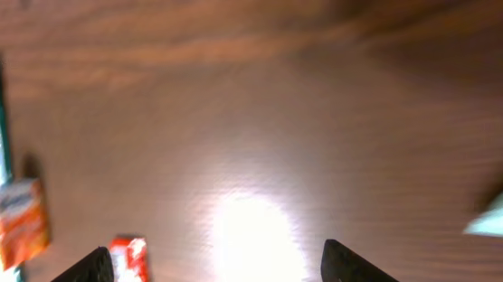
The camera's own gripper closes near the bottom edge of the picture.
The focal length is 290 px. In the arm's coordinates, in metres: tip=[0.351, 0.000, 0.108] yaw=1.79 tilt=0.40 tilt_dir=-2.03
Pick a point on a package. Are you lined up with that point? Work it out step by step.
Package: at (9, 207)
Going straight down, the gripper lands at: (266, 182)
Error right in the picture ≈ -0.224 m
Error up in the picture ≈ -0.037 m
Picture right, in the arm's axes = (cos(yaw), sin(yaw)) = (cos(1.79), sin(1.79)) = (-0.217, 0.976)
Picture up, in the arm's axes = (-sin(yaw), cos(yaw)) = (-0.976, -0.217)
Move = error right · picture right + error up · picture up = -0.224 · (-0.217, 0.976) + (-0.037) · (-0.976, -0.217) = (0.085, -0.211) m
Target = tip + move = (0.351, 0.000) + (0.085, -0.211) = (0.436, -0.211) m
Length of the move = √(0.085² + (-0.211)²) = 0.227 m
Lined up (within 0.02 m)? 0.227 ≥ 0.02, so no
